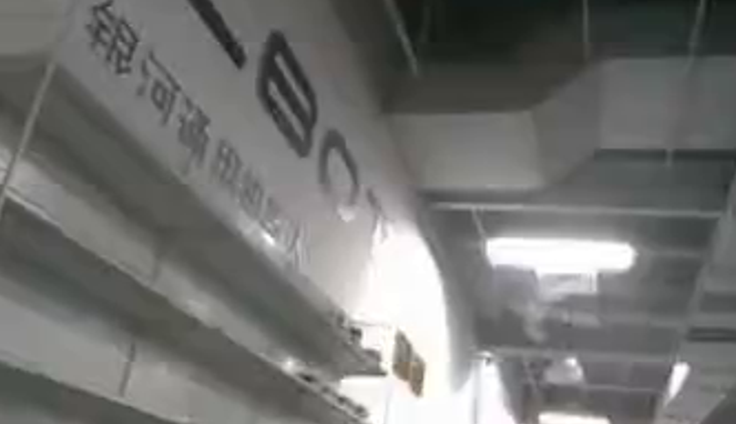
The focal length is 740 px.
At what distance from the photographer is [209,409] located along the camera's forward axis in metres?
3.243

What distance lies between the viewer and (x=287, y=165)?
13.492 ft

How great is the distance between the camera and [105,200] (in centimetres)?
250.3

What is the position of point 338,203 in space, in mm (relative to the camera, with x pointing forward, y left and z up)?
(4891, 184, 49)

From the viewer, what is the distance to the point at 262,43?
379.1 cm

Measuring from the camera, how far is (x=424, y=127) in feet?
18.851

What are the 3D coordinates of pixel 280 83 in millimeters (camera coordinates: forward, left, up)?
(4002, 449, 665)

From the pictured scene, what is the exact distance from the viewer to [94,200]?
2.455 m

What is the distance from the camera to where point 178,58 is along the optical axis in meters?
3.088

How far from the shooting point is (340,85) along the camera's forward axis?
488.9cm

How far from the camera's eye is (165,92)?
298.3 cm

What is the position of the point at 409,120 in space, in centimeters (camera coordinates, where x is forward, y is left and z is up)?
(569.6, -32.7, 68.0)
